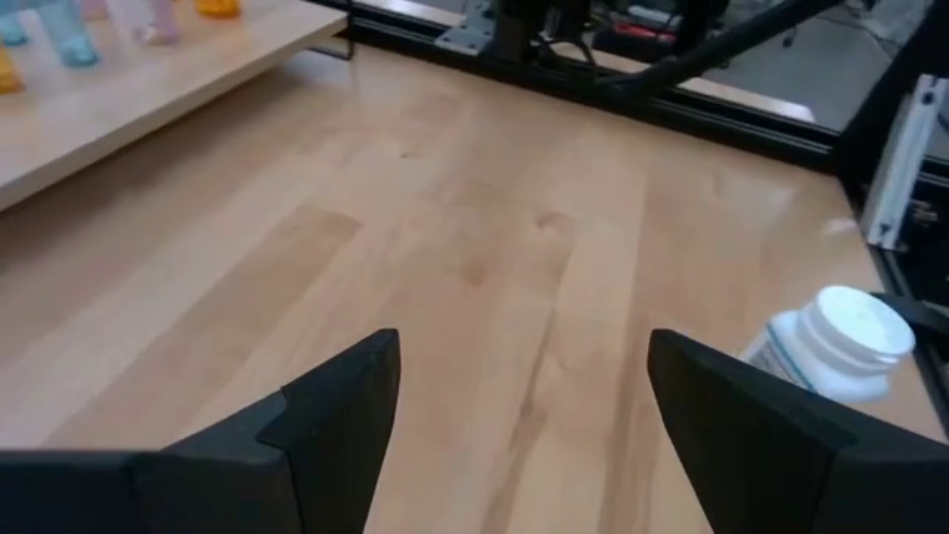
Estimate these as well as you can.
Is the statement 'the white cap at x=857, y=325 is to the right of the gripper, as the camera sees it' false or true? true
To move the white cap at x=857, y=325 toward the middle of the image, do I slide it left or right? left
